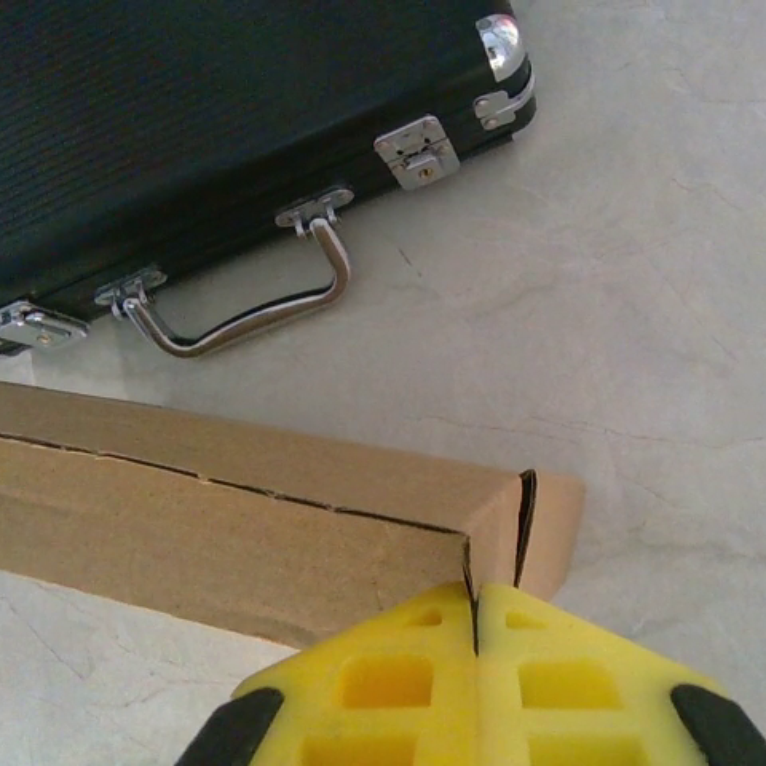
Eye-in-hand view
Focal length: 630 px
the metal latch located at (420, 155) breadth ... 2.6 cm
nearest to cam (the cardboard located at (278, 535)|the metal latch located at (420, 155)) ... the cardboard
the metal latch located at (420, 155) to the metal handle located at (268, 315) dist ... 9.9 cm
